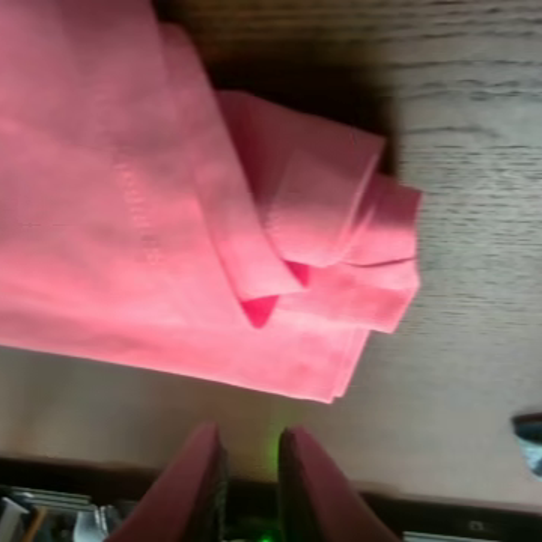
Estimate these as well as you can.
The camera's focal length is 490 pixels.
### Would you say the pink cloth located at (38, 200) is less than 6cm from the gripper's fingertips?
no

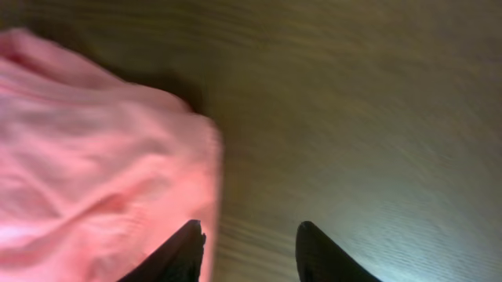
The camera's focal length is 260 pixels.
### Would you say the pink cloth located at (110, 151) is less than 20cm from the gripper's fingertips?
yes

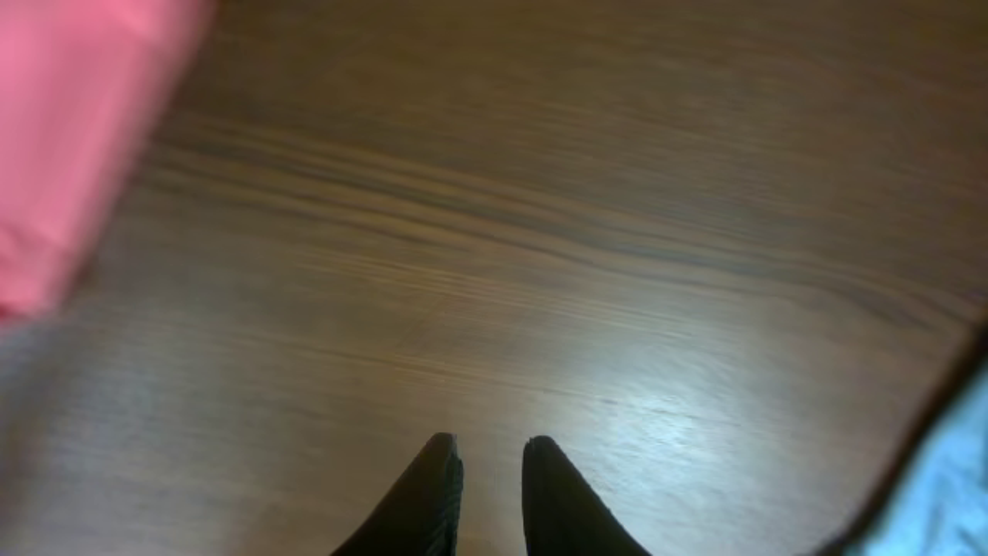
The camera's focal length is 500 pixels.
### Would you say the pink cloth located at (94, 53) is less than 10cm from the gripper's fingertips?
no

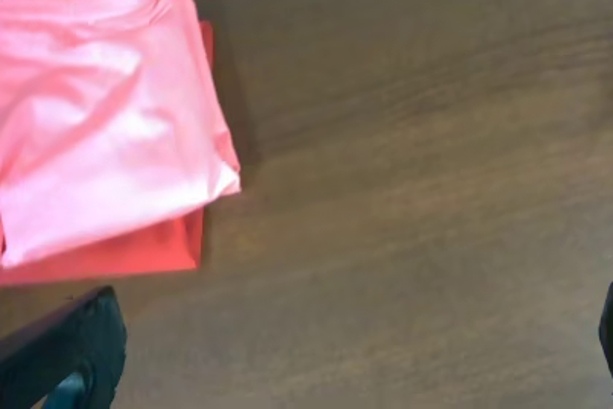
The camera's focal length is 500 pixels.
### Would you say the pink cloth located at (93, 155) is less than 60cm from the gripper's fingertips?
yes

